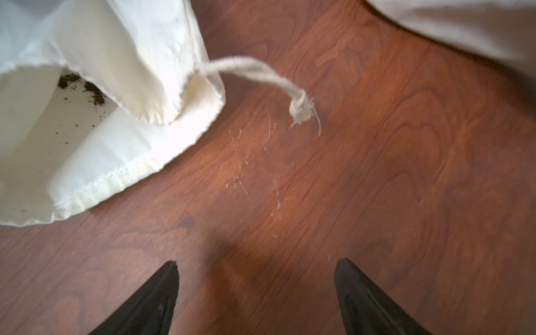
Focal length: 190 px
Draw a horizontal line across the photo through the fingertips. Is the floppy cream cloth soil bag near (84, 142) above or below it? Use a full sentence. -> The floppy cream cloth soil bag near (84, 142) appears above the fingertips in the photo.
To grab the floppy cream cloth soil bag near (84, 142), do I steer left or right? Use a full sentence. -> With the gripper as reference, the floppy cream cloth soil bag near (84, 142) sits to the left.
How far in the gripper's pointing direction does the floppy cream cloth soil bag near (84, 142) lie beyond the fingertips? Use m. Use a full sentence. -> The axial distance from the jaws to the floppy cream cloth soil bag near (84, 142) is 0.057 m.
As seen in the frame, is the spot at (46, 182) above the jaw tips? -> Yes.
